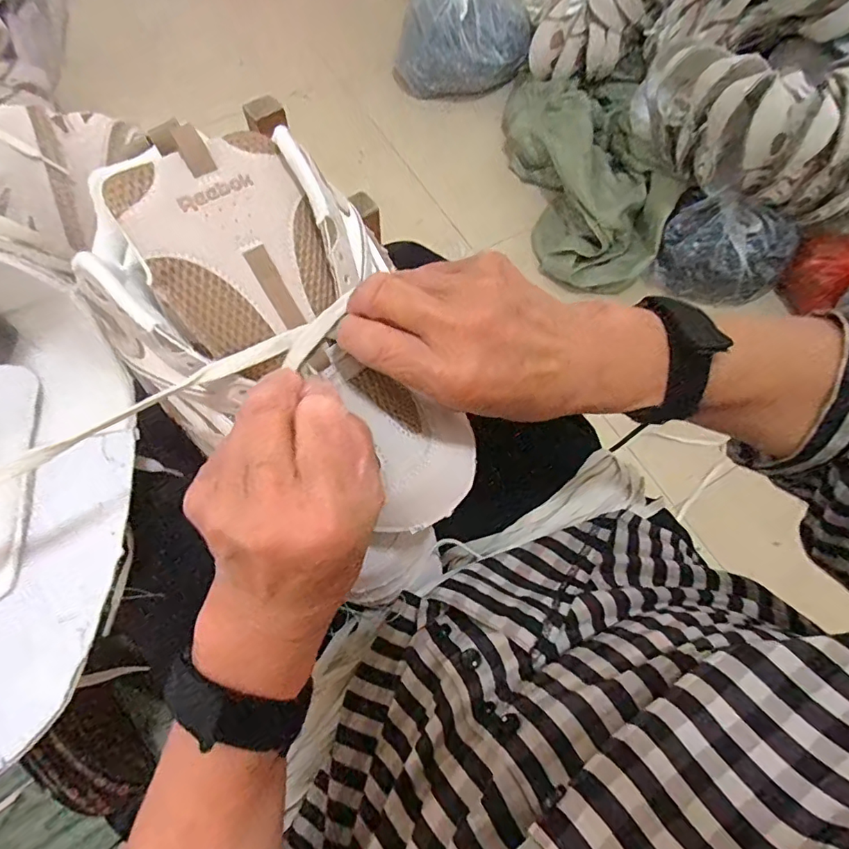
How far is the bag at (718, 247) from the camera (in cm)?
91.4
